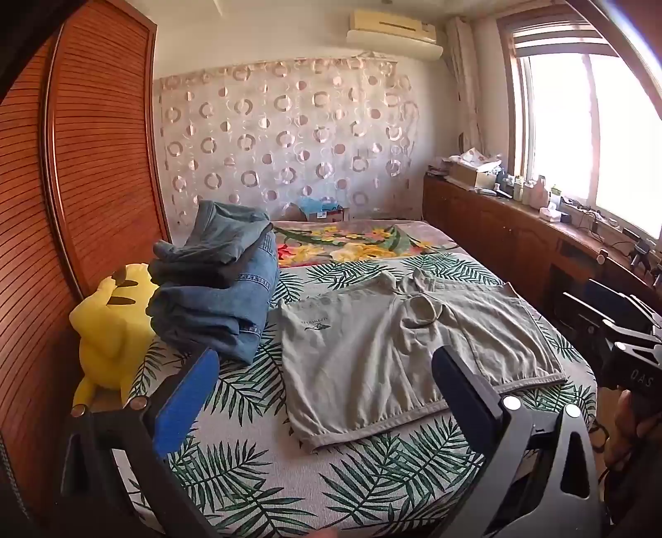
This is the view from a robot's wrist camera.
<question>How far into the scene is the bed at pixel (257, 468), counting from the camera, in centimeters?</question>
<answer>About 17.9 cm from the camera.</answer>
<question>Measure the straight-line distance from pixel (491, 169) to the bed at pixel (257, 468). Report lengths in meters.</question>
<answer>I get 2.104 m.</answer>
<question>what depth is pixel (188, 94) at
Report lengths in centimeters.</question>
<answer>About 147.0 cm from the camera.</answer>
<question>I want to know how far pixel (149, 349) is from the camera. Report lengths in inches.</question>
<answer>Somewhere near 11.8 in.</answer>
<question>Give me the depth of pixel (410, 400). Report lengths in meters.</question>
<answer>Somewhere near 0.234 m.</answer>
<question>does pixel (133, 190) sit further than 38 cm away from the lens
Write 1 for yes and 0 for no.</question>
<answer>1</answer>
